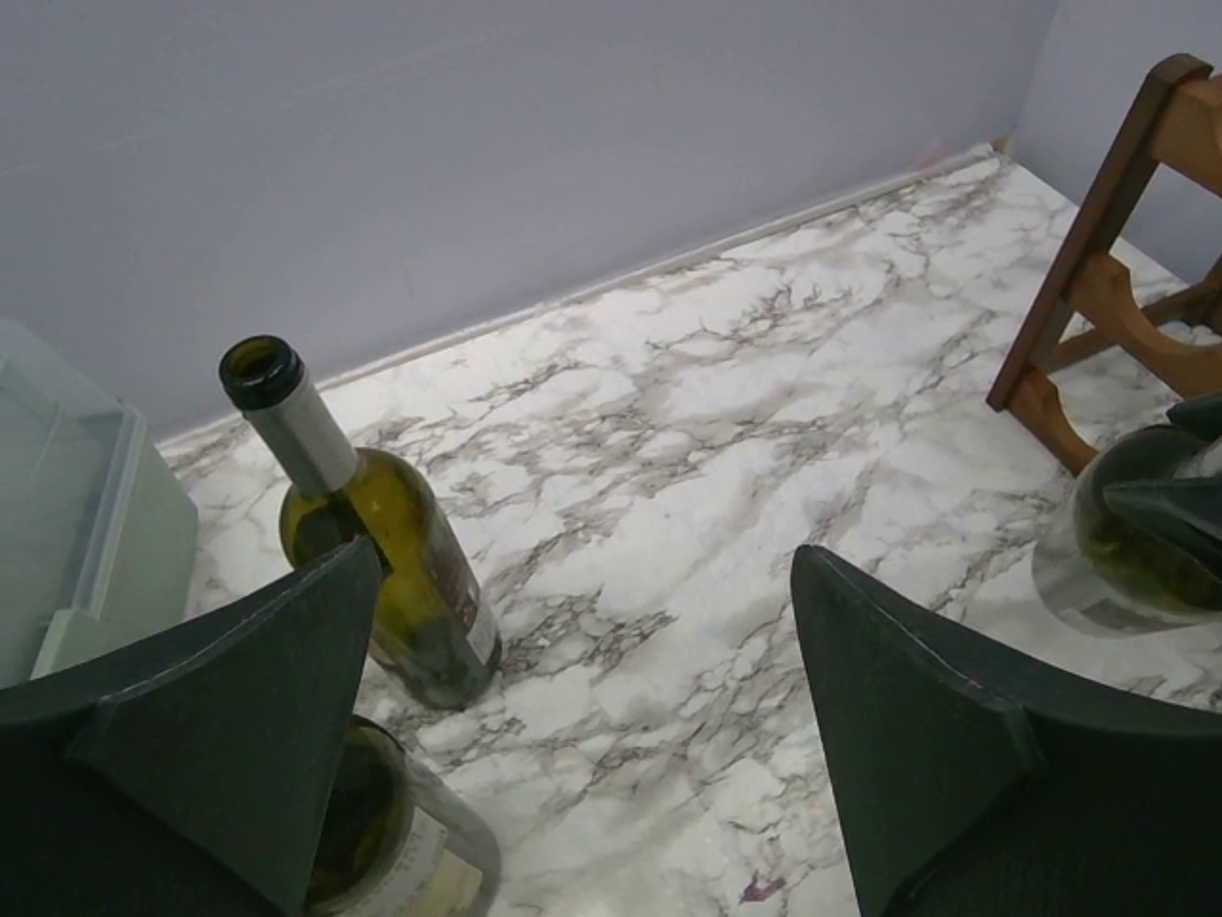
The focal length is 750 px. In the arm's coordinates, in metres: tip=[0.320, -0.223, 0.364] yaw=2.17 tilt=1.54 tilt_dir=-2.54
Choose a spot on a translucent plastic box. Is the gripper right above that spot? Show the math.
Translucent plastic box: at (100, 520)
Spot straight below the gripper: (641, 879)
Error right in the picture ~ -0.319 m
Error up in the picture ~ 0.174 m
Picture right, in the arm's axes = (cos(yaw), sin(yaw)) = (cos(2.17), sin(2.17)) = (-0.564, 0.826)
Picture up, in the arm's axes = (-sin(yaw), cos(yaw)) = (-0.826, -0.564)
Move = error right * picture right + error up * picture up = -0.319 * (-0.564, 0.826) + 0.174 * (-0.826, -0.564) = (0.036, -0.362) m
Target = tip + move = (0.320, -0.223) + (0.036, -0.362) = (0.356, -0.585) m
Distance to move = sqrt(0.036**2 + (-0.362)**2) = 0.364 m
Lined up (within 0.02 m)? 0.364 >= 0.02, so no
